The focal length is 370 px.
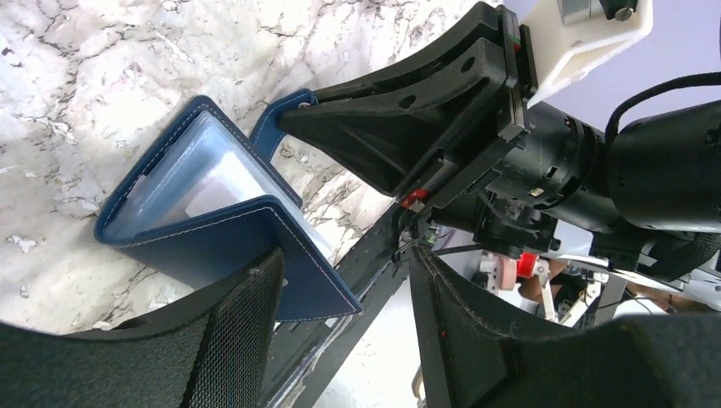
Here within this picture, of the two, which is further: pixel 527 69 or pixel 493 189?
pixel 493 189

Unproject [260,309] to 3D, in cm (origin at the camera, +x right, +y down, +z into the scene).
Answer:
(-3.3, 3.2, 11.8)

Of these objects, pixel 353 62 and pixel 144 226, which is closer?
pixel 144 226

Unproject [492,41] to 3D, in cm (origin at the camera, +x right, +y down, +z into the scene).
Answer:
(6.0, -7.8, 17.0)

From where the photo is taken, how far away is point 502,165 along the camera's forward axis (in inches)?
7.30

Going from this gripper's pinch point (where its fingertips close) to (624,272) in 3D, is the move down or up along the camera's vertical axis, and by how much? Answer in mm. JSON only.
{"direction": "down", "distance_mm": 23}

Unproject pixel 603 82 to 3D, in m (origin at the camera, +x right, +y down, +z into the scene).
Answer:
(0.369, -0.194, 0.562)

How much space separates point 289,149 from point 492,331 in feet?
0.641

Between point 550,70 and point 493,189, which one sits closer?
point 550,70

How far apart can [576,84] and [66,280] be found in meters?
0.676

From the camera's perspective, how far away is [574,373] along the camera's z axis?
4.4cm

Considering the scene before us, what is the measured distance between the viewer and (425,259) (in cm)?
12.6

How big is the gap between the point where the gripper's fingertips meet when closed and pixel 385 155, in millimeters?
76

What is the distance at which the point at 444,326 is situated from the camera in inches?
3.76

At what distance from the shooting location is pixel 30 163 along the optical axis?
5.01 inches

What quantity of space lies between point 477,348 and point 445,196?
138 millimetres

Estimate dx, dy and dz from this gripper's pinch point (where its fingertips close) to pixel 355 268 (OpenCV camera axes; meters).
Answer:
(-0.001, 0.039, 0.207)

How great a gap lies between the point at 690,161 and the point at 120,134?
23.0cm

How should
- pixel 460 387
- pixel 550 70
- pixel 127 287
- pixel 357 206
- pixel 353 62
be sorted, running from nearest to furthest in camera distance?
pixel 460 387, pixel 550 70, pixel 127 287, pixel 353 62, pixel 357 206

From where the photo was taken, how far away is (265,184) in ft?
0.680

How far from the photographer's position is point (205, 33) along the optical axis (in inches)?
6.63

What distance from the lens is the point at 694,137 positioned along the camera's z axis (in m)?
0.145

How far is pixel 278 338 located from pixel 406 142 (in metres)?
0.181

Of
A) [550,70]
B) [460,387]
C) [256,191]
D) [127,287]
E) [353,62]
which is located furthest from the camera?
[353,62]

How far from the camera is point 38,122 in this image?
126 millimetres

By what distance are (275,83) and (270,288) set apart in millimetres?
131

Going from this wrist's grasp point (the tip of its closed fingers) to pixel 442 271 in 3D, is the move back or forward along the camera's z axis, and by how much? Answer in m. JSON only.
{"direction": "back", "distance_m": 0.038}
